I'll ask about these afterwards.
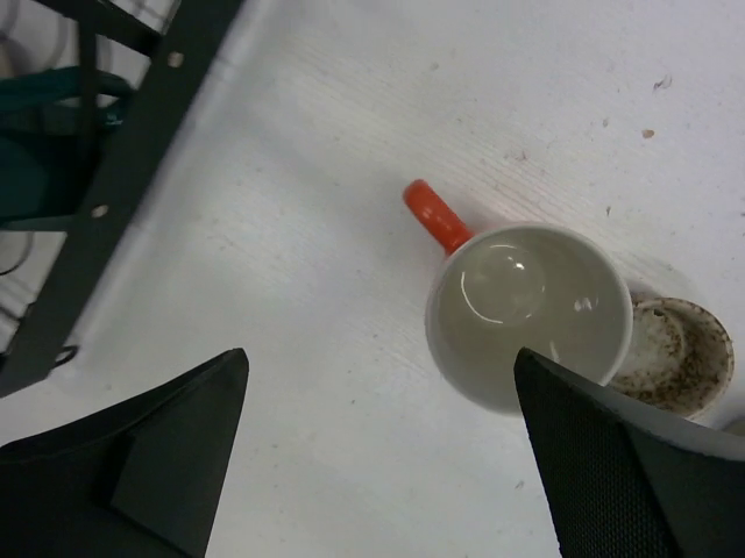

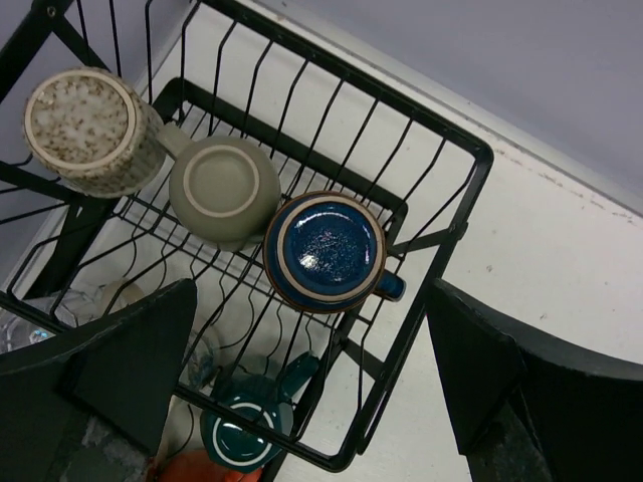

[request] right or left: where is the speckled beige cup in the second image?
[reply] Left
